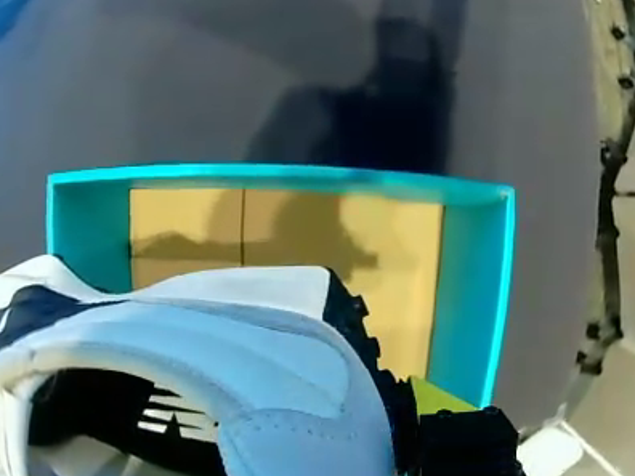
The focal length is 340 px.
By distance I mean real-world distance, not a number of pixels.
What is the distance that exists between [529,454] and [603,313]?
32.53 inches

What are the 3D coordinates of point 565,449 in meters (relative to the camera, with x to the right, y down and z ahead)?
(0.830, 0.759, 0.777)

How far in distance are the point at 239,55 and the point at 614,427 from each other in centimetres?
165.7

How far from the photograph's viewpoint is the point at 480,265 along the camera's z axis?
249mm

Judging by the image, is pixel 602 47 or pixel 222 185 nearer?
pixel 222 185

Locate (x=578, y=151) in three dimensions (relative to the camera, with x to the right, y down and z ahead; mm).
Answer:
(333, -120, 336)

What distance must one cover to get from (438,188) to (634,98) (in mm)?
1813

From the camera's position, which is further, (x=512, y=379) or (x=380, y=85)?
(x=512, y=379)

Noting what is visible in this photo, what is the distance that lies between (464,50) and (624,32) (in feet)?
5.527

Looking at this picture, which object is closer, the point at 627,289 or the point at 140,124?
the point at 140,124

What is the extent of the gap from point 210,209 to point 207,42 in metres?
0.199

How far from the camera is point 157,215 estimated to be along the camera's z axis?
353mm

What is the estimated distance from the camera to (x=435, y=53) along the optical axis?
0.333 meters

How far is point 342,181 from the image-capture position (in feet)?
0.753

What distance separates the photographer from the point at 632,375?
855 millimetres

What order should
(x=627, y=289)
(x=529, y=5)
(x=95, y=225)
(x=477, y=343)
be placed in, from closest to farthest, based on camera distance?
(x=477, y=343) < (x=95, y=225) < (x=529, y=5) < (x=627, y=289)

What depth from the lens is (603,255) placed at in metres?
1.107

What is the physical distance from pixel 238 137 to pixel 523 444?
1.182 meters

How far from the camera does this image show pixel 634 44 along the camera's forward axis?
953 millimetres

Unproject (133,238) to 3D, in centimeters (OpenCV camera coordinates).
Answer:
(-21.7, -0.2, 35.7)

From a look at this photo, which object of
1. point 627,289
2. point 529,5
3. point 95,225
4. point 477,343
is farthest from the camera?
point 627,289

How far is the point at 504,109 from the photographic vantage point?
0.336 metres

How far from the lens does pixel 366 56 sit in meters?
0.336
